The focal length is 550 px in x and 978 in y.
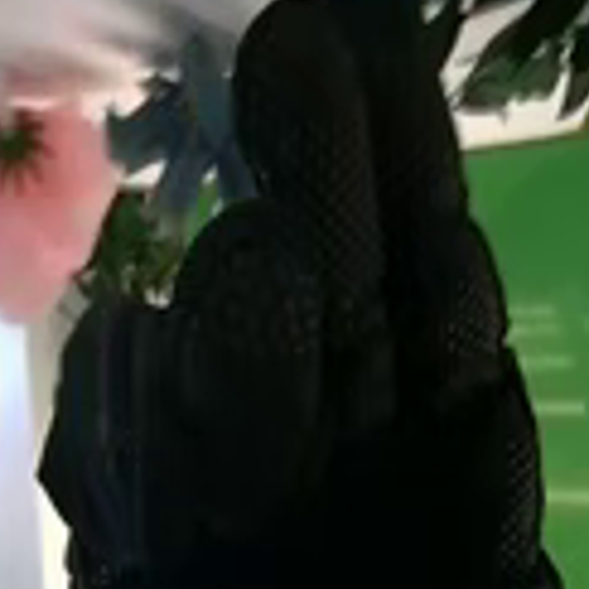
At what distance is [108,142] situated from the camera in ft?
0.46

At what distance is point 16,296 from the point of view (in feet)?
0.51

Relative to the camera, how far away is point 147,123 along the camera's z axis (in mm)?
136

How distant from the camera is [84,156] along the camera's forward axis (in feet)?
0.55

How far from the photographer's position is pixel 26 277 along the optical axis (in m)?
0.16

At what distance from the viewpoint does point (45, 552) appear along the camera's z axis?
9.154 feet

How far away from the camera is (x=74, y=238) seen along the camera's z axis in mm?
161

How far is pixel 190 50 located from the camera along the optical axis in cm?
13.0

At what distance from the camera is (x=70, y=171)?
0.16m
